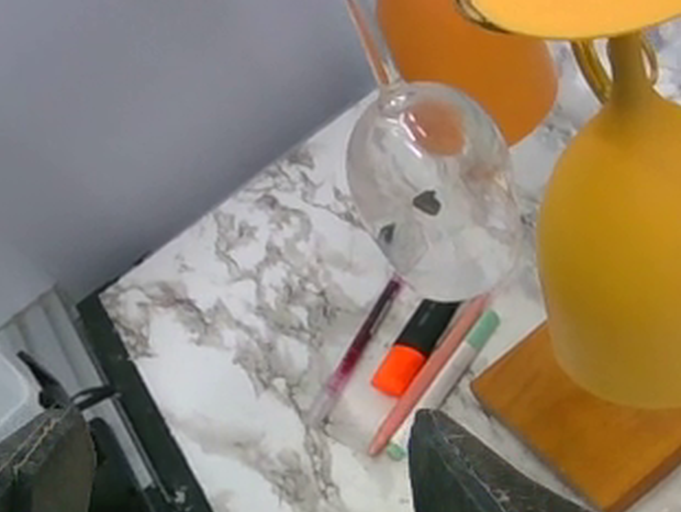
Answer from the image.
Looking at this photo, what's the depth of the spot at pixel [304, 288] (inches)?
27.3 inches
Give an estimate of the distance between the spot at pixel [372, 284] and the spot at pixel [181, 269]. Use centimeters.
19.8 centimeters
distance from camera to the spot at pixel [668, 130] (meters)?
0.273 meters
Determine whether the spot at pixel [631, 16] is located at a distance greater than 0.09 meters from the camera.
yes
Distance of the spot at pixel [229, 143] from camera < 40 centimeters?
no
